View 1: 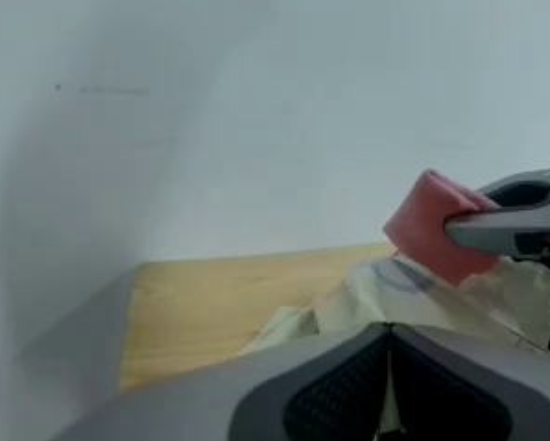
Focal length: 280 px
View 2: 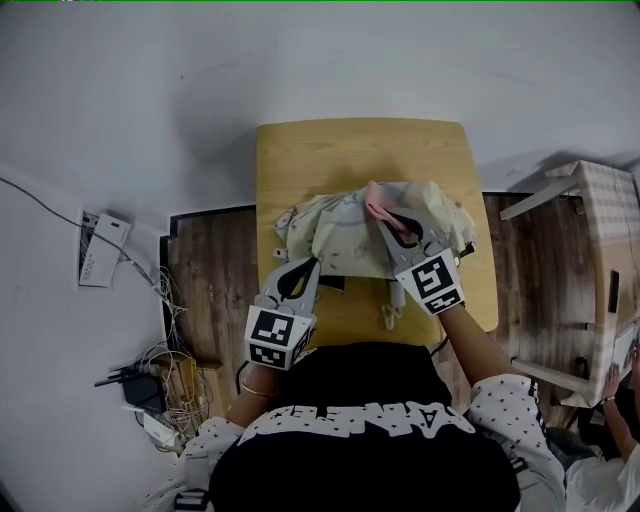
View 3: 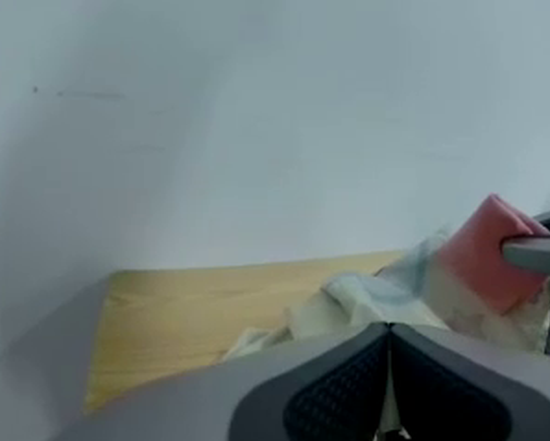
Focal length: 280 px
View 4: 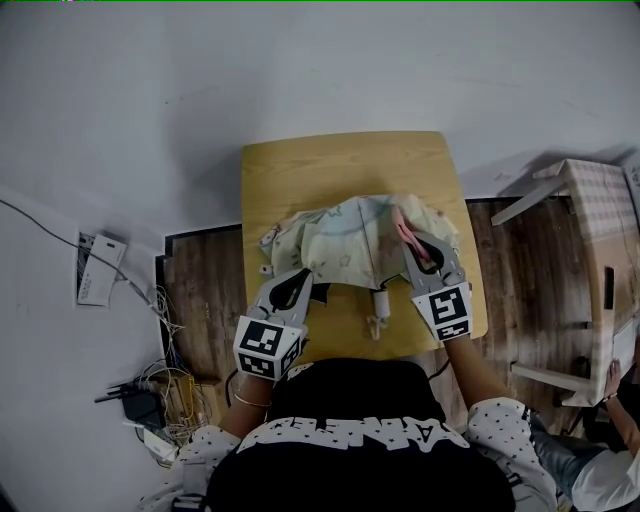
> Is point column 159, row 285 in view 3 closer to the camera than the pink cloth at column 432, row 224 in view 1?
No
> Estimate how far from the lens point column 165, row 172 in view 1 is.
43.5 centimetres
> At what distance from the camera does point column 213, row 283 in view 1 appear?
42.7 centimetres
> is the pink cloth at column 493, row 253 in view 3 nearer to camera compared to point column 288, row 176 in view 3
Yes
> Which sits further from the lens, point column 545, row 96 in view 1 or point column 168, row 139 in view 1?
Point column 545, row 96 in view 1
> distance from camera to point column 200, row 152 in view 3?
43.7 centimetres
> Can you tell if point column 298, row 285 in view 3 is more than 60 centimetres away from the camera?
No
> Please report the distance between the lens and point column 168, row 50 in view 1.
37.8 centimetres
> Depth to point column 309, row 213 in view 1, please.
52.3 centimetres
